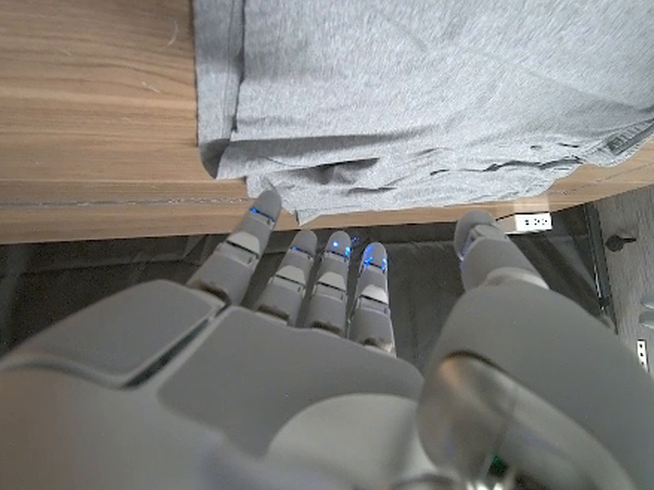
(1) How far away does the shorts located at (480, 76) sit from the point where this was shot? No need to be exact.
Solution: around 9 in
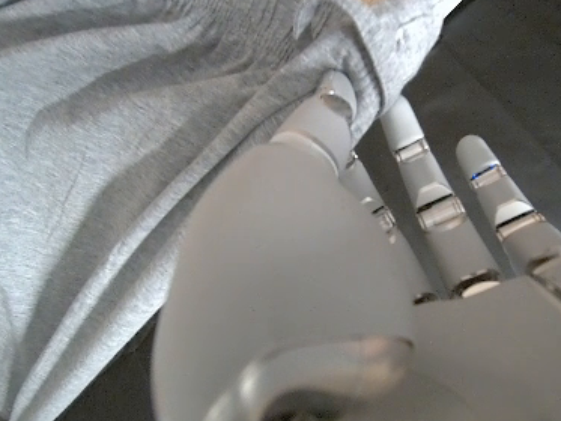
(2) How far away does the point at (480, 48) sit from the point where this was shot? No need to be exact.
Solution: around 20 in
